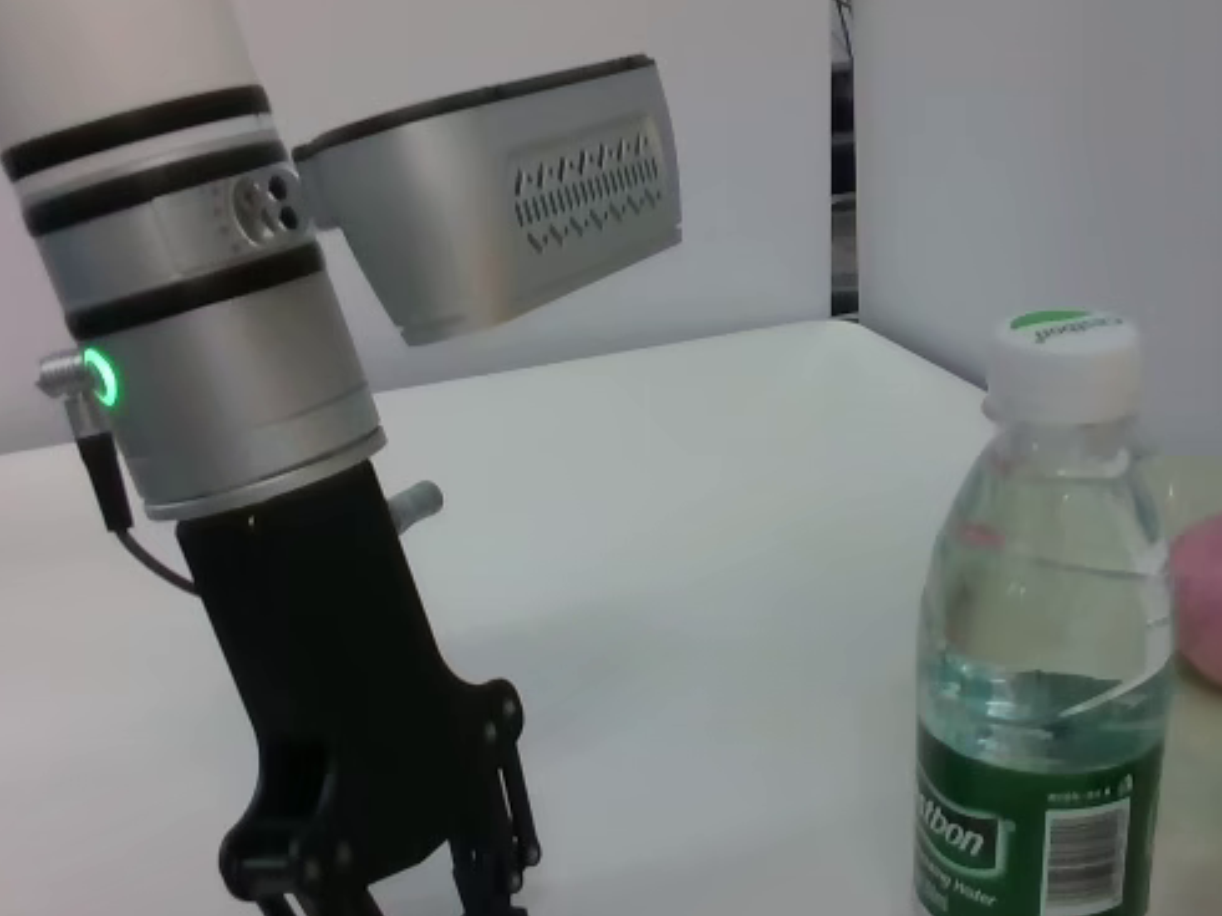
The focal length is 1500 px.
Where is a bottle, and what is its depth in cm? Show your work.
Pixel: (1044, 613)
Edge pixels: (918, 670), (1169, 677)
Apparent size = sqrt((1169 - 918)**2 + (677 - 670)**2) = 251 px
Real size ~ 5.7 cm
Depth = focal length * real size / apparent size = 1500 * 5.7 / 251 = 34.1 cm
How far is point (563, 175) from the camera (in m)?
0.34
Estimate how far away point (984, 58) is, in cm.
77.1
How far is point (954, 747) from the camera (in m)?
0.35
